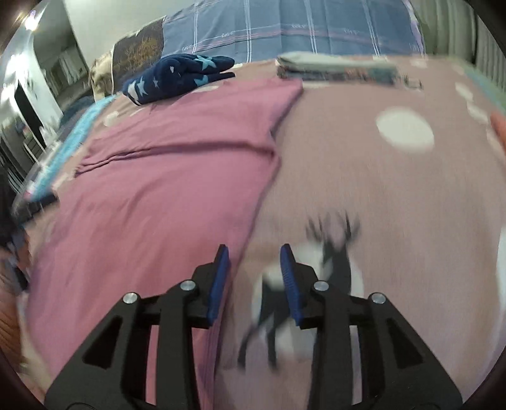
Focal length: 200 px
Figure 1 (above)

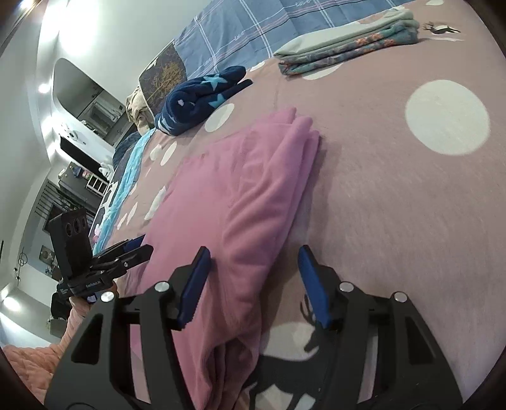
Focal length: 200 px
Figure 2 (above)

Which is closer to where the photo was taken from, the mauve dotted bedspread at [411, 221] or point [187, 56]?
mauve dotted bedspread at [411, 221]
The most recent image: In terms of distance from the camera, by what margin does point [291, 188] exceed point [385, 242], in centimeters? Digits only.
3.9
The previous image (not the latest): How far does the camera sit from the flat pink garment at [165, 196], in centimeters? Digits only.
16.9
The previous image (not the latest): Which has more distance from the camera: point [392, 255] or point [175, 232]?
point [175, 232]
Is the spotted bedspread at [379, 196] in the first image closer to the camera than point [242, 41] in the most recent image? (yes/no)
yes
